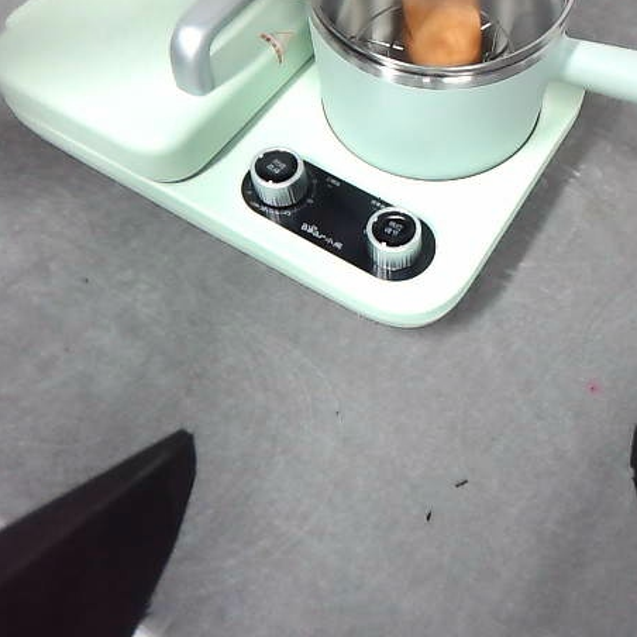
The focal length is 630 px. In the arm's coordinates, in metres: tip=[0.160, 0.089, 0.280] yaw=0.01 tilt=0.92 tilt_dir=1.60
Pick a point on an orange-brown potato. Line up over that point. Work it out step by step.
Orange-brown potato: at (441, 24)
Spot straight below the gripper: (423, 605)
Gap right in the picture ≈ 0.011 m
Gap up in the picture ≈ 0.295 m
Picture right, in the arm's axes = (cos(yaw), sin(yaw)) = (cos(0.01), sin(0.01)) = (1.000, 0.010)
Picture up, in the arm's axes = (-sin(yaw), cos(yaw)) = (-0.010, 1.000)
Move = gap right × picture right + gap up × picture up = 0.011 × (1.000, 0.010) + 0.295 × (-0.010, 1.000) = (0.008, 0.295) m
Goal = tip + move = (0.160, 0.089) + (0.008, 0.295) = (0.168, 0.384) m
Length of the move = √(0.008² + 0.295²) = 0.295 m
Already lined up (within 0.02 m)? 0.295 ≥ 0.02, so no
